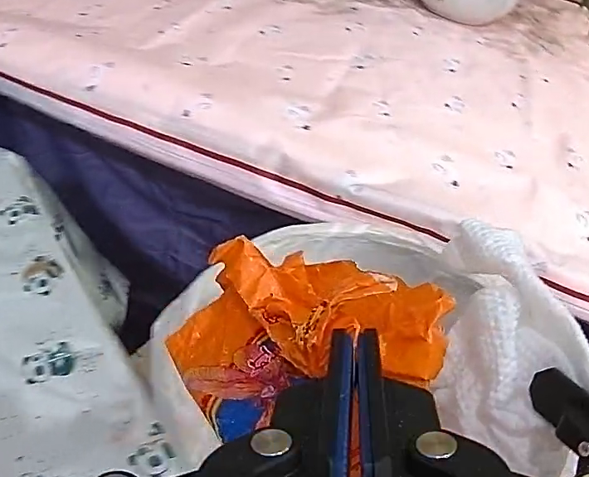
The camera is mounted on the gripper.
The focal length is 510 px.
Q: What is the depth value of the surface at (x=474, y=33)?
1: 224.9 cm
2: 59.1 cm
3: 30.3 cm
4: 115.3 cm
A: 2
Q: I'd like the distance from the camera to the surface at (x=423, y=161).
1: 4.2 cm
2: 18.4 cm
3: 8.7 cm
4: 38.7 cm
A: 4
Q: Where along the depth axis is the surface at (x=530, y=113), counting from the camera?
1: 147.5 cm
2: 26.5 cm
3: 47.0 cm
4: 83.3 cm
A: 3
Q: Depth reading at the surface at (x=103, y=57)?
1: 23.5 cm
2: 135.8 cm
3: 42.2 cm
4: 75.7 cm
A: 3
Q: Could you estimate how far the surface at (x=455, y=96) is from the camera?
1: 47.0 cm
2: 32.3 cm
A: 1
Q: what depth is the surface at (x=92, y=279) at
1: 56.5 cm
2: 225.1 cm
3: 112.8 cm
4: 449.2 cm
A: 1
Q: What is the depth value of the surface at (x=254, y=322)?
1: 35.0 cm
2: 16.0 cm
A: 2
